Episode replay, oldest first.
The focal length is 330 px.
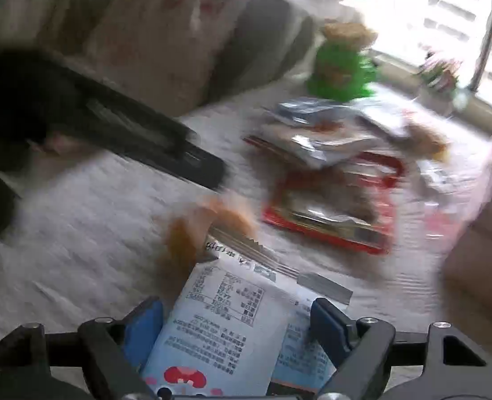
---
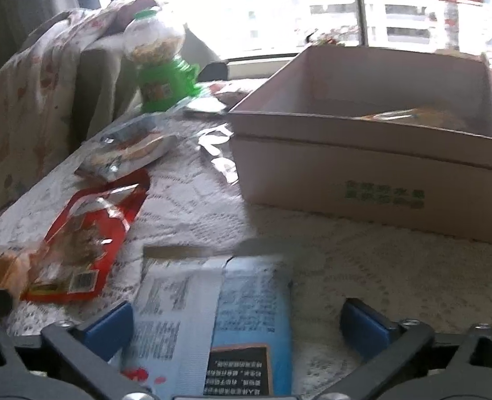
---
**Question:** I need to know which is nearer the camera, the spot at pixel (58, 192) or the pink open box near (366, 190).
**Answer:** The pink open box near (366, 190).

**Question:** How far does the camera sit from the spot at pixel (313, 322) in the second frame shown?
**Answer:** Looks like 148 mm.

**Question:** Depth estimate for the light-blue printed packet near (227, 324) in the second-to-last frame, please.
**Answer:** Around 121 mm.

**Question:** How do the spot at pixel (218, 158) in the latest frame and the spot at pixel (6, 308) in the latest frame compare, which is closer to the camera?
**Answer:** Pretty sure it's the spot at pixel (6, 308) in the latest frame.

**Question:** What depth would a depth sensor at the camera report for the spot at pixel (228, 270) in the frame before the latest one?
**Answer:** It's 136 mm away.

